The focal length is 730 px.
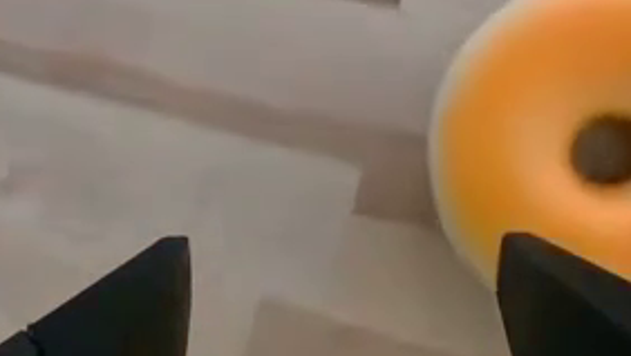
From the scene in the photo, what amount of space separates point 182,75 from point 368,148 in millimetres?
61

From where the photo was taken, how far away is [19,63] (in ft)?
0.759

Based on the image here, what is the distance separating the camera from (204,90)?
22.0 centimetres

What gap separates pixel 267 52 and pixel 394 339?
9.2 cm

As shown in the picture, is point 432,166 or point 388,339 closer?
point 432,166

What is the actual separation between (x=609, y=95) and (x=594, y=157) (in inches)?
0.61

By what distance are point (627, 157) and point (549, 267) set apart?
0.097m

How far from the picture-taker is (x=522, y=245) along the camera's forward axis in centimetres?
10.2

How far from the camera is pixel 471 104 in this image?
17.6 centimetres

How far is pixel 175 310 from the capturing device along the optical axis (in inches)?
3.78

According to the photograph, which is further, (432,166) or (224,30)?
(224,30)

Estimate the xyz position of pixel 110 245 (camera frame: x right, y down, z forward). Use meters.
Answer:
(-0.065, 0.021, 0.231)

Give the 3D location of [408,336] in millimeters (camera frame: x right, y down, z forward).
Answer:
(27, 46, 215)

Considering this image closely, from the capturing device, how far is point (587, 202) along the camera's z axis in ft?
0.571

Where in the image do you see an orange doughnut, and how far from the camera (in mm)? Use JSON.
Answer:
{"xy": [629, 139], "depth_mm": 176}

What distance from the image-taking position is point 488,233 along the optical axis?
0.177 m

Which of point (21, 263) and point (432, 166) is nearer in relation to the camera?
point (432, 166)

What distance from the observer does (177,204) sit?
225 mm
